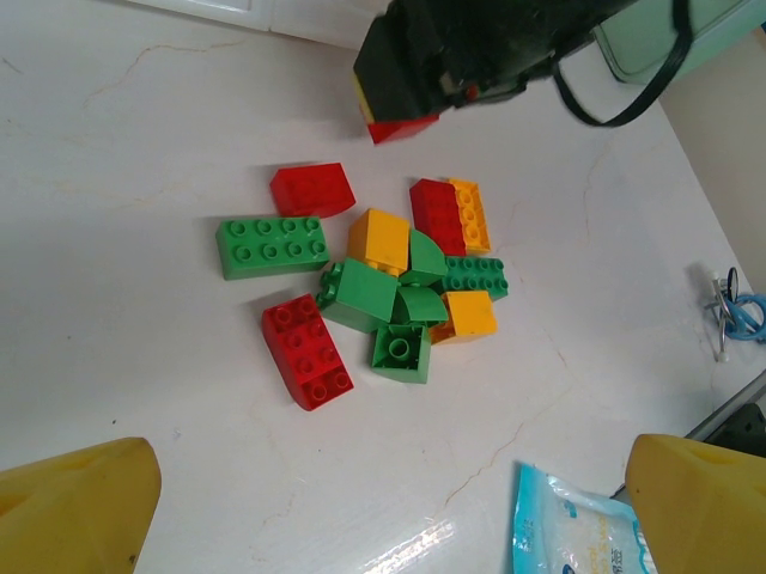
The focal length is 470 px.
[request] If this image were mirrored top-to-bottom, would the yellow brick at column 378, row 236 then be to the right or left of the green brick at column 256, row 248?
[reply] right
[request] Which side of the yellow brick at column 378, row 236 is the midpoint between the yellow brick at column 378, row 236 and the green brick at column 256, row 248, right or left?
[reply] left
